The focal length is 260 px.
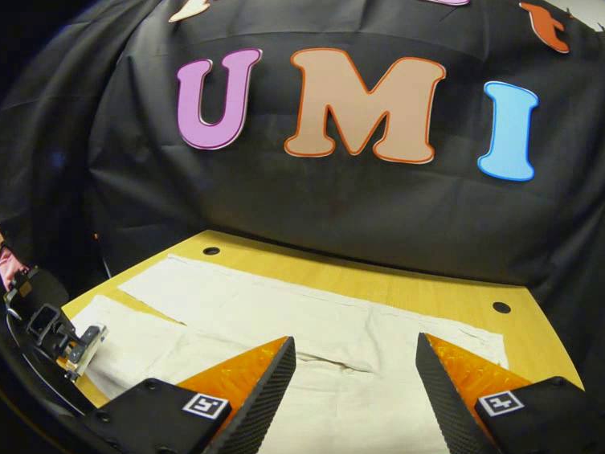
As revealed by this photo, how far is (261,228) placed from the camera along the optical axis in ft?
2.250

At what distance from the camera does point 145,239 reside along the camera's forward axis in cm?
68.4

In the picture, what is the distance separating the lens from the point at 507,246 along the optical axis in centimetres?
51.6

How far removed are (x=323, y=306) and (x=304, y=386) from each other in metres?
0.211

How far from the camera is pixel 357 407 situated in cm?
26.2

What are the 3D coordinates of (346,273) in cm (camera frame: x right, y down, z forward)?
(10.9, 13.4, 63.3)

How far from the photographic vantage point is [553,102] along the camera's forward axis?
1.118 feet

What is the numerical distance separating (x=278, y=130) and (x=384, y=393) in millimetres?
598

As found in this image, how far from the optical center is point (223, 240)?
0.755 metres

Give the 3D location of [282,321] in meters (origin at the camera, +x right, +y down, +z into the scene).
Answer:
(-0.043, 0.197, 0.448)

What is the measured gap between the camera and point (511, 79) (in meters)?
0.367

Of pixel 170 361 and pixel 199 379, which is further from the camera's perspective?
pixel 170 361

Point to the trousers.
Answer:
(344,406)

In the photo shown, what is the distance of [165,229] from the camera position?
72.6 centimetres

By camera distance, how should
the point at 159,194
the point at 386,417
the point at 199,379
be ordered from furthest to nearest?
the point at 159,194 > the point at 386,417 > the point at 199,379

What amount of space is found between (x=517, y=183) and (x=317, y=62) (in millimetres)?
572

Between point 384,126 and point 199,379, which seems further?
point 384,126

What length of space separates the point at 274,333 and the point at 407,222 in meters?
0.405
